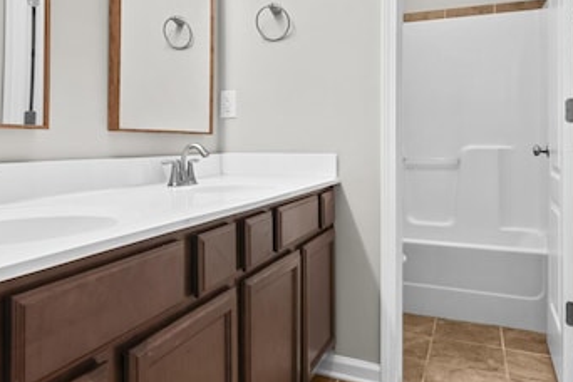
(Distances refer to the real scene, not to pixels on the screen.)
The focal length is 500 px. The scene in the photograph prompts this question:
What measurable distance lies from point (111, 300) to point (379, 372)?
1504 millimetres

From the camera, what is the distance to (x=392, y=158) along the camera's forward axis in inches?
76.7

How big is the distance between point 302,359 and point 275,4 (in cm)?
137

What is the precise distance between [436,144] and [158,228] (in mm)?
2742

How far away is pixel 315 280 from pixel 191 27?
1.09 meters

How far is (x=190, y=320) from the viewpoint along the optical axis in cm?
104

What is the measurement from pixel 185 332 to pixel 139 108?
36.9 inches

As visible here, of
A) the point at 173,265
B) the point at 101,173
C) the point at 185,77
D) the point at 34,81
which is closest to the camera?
the point at 173,265

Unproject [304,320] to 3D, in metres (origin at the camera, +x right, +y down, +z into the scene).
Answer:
(0.05, 0.42, 1.73)

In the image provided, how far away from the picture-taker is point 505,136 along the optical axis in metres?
3.18

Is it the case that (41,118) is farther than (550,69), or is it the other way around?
(550,69)

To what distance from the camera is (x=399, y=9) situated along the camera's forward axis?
191 cm

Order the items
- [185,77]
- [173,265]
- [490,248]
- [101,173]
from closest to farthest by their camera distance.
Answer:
1. [173,265]
2. [101,173]
3. [185,77]
4. [490,248]

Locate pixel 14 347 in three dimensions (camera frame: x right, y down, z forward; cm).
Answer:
(-34, 19, 61)

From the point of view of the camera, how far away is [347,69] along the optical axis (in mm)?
1988

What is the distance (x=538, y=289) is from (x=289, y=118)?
161 centimetres

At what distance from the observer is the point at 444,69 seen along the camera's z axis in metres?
3.28

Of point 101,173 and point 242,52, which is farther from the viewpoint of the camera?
point 242,52

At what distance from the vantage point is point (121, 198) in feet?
4.41

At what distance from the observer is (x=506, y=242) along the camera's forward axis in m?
3.21

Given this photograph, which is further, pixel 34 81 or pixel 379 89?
pixel 379 89

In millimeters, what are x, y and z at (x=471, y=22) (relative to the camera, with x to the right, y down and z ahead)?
(1139, -1061, 3190)

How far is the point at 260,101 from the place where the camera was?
2.14m
